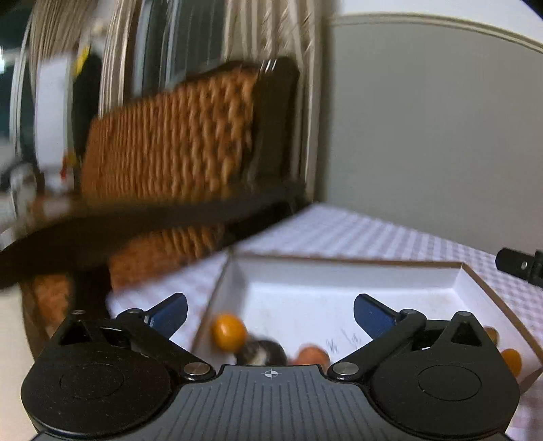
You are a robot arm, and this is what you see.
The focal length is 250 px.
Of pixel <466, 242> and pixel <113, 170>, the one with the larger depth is pixel <113, 170>.
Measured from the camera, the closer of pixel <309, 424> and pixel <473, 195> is pixel <309, 424>.
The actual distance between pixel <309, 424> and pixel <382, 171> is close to 63.0 cm.
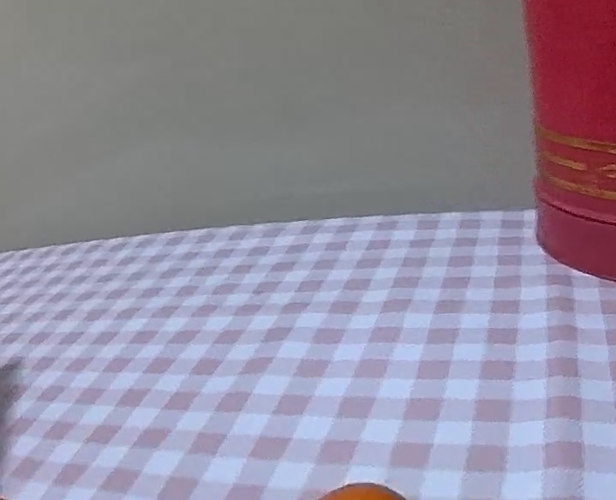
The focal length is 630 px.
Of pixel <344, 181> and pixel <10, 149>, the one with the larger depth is pixel <10, 149>.
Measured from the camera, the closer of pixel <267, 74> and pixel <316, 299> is pixel <316, 299>.
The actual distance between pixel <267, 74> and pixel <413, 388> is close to 32.0 cm.
